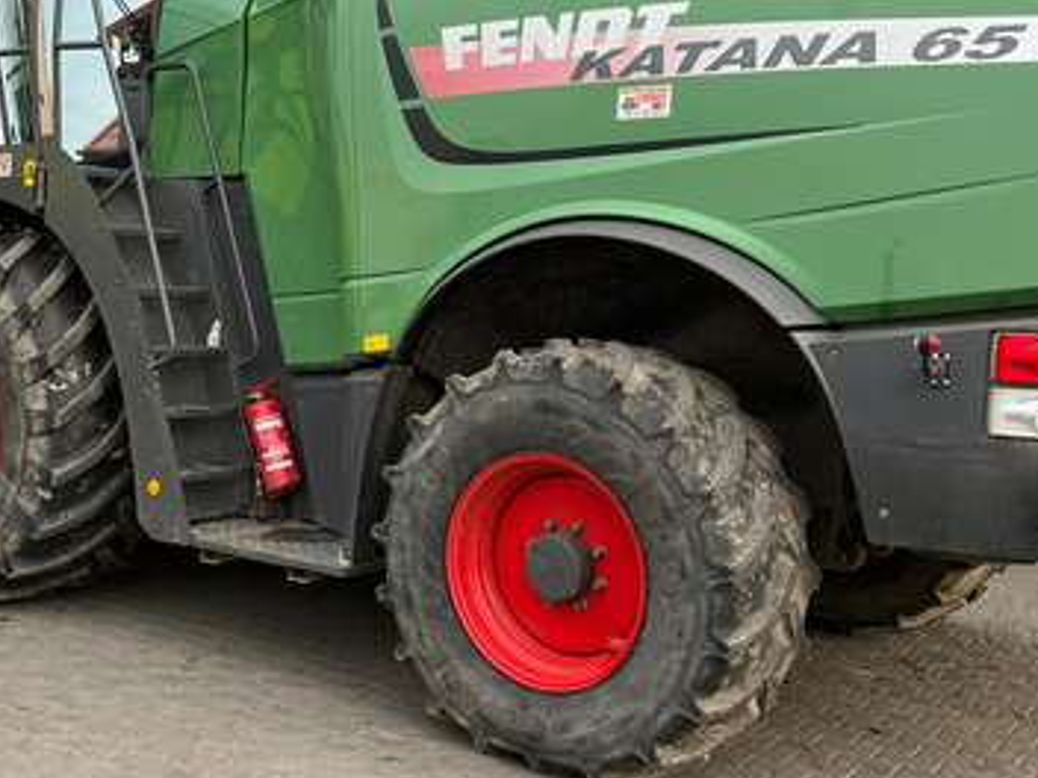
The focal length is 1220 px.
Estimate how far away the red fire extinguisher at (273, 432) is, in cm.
397.5
